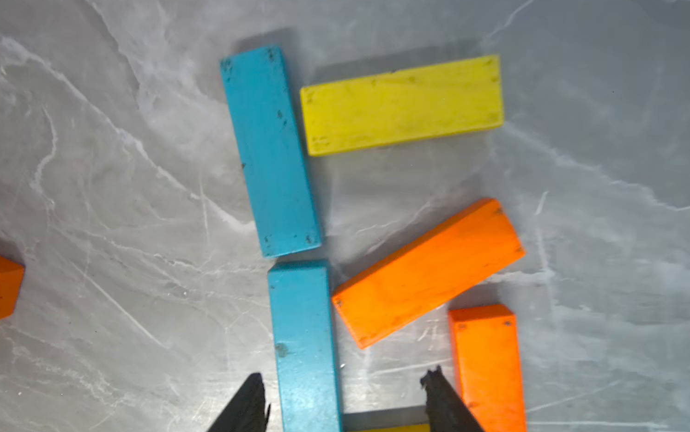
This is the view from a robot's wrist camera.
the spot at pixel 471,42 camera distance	151 mm
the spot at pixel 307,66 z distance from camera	156 mm
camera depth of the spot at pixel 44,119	165 mm
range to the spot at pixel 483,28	150 mm
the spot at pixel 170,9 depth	157 mm
